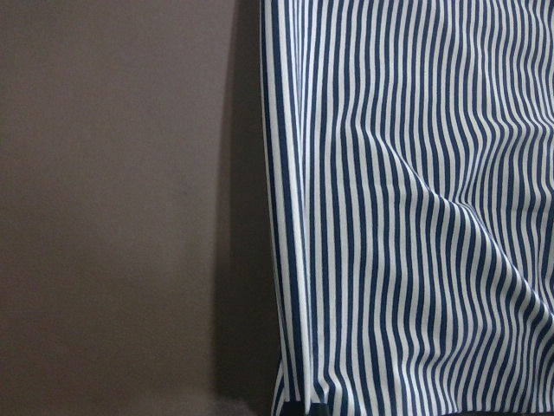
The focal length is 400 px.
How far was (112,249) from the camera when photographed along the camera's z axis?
0.544 ft

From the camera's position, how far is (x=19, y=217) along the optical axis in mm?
156

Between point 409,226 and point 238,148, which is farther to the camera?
point 409,226

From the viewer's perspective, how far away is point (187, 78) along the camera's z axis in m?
0.187

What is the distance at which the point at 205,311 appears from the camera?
17.5 cm

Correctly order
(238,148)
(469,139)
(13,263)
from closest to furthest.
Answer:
1. (13,263)
2. (238,148)
3. (469,139)

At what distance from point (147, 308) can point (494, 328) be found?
18.7cm

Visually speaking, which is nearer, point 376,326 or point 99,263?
point 99,263

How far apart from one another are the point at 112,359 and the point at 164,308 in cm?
2.7

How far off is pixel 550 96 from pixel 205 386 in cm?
27.8

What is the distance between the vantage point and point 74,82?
169 millimetres

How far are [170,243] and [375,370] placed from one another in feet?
0.377

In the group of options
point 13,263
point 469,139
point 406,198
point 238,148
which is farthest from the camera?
point 469,139

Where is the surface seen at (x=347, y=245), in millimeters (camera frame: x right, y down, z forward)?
(35, 18, 202)

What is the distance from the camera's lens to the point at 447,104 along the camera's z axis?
239 mm

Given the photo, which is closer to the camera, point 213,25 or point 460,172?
point 213,25

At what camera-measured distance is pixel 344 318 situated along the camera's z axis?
0.644 ft

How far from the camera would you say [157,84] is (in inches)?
7.14

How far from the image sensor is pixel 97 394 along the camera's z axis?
0.157 meters

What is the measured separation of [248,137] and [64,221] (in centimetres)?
8.7

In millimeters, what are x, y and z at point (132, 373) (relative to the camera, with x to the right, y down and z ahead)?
(-59, 66, 162)

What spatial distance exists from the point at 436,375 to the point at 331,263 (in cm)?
8.4

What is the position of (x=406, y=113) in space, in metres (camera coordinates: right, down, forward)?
(0.073, -0.055, 0.230)
